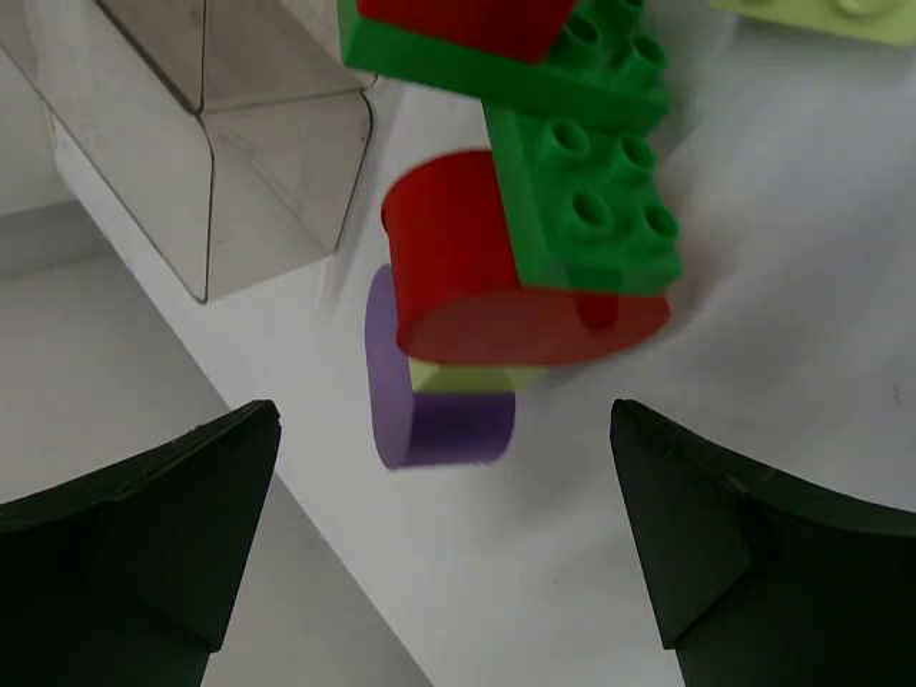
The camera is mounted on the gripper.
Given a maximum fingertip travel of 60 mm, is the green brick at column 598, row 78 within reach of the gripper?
No
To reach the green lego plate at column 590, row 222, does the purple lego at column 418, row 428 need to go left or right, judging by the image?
right
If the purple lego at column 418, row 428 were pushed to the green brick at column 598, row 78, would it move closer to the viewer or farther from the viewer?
closer
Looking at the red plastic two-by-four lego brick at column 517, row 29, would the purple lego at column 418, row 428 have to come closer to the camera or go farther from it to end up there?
closer
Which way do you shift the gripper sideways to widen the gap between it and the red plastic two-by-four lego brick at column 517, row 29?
left
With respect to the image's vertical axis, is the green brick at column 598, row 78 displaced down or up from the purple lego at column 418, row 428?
up
